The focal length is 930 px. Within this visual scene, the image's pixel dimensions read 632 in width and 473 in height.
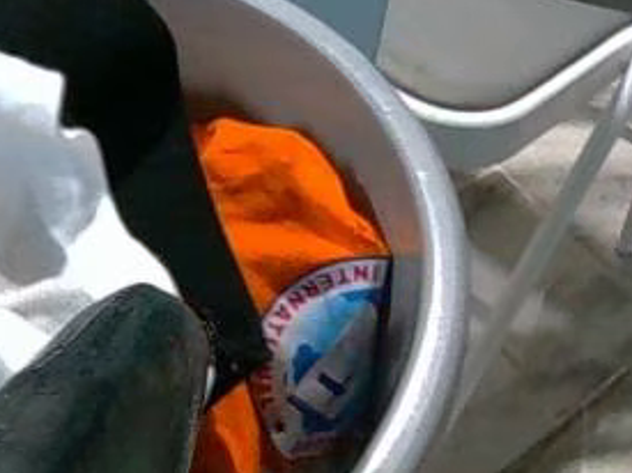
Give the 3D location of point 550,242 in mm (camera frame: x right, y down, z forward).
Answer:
(203, 6, 787)

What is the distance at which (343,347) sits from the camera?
33.5 centimetres

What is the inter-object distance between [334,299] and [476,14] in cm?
43.1

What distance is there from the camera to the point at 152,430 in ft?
0.281

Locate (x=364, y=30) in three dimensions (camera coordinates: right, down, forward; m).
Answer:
(0.026, -0.106, 0.492)

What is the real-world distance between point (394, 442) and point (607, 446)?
2.375ft

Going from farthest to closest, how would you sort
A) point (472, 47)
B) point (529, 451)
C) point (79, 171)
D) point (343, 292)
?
point (529, 451)
point (472, 47)
point (343, 292)
point (79, 171)

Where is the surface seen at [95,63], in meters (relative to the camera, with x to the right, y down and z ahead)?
(-0.063, -0.049, 0.283)

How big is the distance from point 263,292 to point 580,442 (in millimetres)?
670

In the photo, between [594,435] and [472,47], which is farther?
[594,435]

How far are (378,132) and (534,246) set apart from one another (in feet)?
1.552

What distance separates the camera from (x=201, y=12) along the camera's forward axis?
0.396 m

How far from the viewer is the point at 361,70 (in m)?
0.364

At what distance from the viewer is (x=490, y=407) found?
93.0 cm

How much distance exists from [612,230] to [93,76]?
35.76 inches

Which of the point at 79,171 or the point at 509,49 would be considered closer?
the point at 79,171

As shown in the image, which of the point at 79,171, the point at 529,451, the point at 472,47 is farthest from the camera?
the point at 529,451

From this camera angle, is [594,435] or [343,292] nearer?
[343,292]

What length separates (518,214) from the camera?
1.087 metres

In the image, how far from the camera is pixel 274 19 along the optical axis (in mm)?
382

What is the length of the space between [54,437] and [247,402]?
0.763ft

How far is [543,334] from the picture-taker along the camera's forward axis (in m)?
0.987

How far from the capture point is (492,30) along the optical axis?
69.2 centimetres
